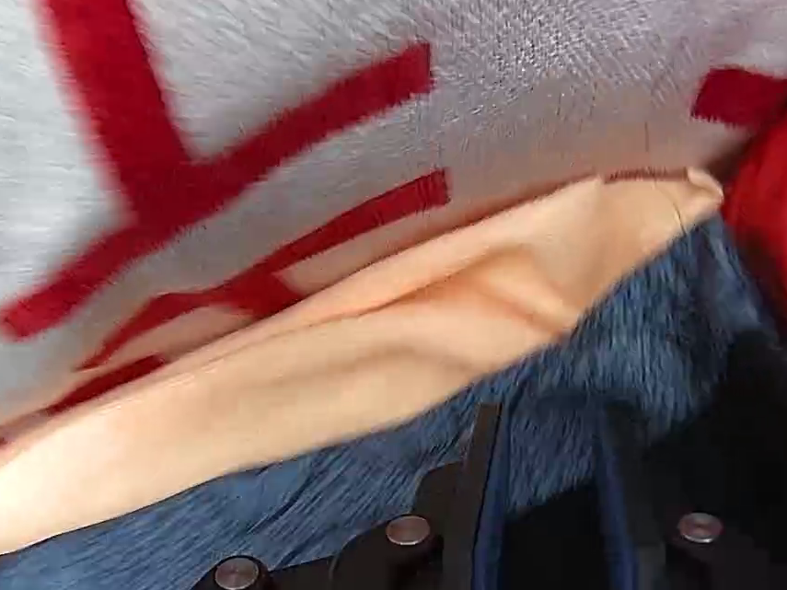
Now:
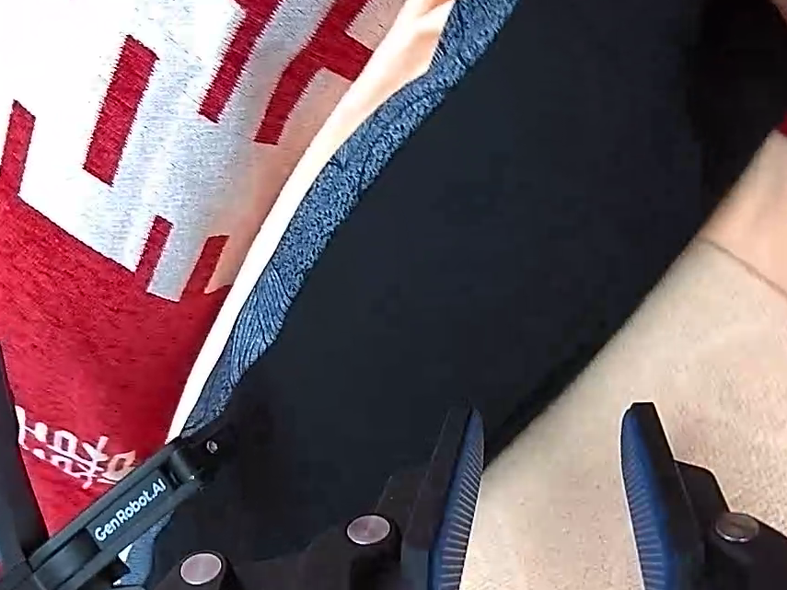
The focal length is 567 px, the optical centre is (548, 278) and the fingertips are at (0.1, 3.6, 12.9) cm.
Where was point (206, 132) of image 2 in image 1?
[2, 346]
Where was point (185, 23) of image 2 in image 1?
[13, 184]
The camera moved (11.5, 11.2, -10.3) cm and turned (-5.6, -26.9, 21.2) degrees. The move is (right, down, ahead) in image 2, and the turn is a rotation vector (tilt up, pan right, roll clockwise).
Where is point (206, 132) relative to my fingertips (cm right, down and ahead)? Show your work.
In image 1: (2, 346)
Lens distortion: too large to triangulate
Depth ≈ 21.7 cm
Right of the camera ≈ -15.5 cm
Down from the camera ≈ -6.6 cm
From the fingertips = (right, down, depth) - fingertips = (-15.5, -6.6, 21.7) - (0.1, 3.6, 12.9) = (-15.6, -10.2, 8.8) cm
Between the fingers? no
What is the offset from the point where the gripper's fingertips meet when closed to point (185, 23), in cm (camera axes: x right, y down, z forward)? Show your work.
In image 1: (13, 184)
Lens distortion: too large to triangulate
Depth ≈ 18.2 cm
Right of the camera ≈ -15.1 cm
Down from the camera ≈ -10.6 cm
From the fingertips = (right, down, depth) - fingertips = (-15.1, -10.6, 18.2) - (0.1, 3.6, 12.9) = (-15.2, -14.2, 5.3) cm
Between the fingers? no
